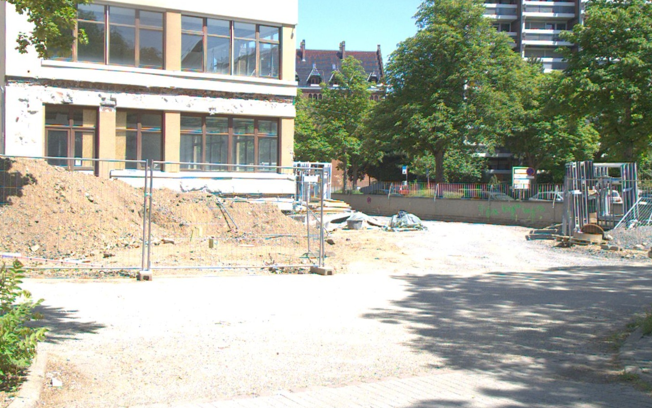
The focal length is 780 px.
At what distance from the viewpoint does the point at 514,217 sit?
122ft

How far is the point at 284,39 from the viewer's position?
3674cm

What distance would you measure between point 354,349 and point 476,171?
7390 centimetres

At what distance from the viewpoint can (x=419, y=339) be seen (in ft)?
28.0

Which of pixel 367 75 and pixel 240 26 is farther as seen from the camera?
pixel 367 75

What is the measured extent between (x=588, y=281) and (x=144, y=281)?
26.5ft

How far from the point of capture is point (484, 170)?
8030cm

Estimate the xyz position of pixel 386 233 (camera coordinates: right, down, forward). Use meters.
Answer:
(2.24, 1.05, 29.01)

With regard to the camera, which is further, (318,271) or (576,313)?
(318,271)

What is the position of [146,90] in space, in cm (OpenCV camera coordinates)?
(-778, -468, 3315)

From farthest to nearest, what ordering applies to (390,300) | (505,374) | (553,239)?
(553,239), (390,300), (505,374)

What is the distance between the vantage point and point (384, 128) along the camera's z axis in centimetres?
4684

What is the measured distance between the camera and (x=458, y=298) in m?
11.9

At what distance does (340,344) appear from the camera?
8.12 m

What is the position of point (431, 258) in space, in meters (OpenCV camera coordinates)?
(2.69, 1.33, 19.94)

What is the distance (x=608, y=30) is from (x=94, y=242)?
2704cm

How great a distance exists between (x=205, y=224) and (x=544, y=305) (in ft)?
45.0

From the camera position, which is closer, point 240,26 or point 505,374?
point 505,374

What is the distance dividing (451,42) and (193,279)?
36.2 metres

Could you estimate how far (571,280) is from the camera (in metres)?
14.8

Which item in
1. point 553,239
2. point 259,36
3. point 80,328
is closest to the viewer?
point 80,328

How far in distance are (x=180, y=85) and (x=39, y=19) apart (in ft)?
57.6

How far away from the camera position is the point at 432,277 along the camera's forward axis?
1489cm
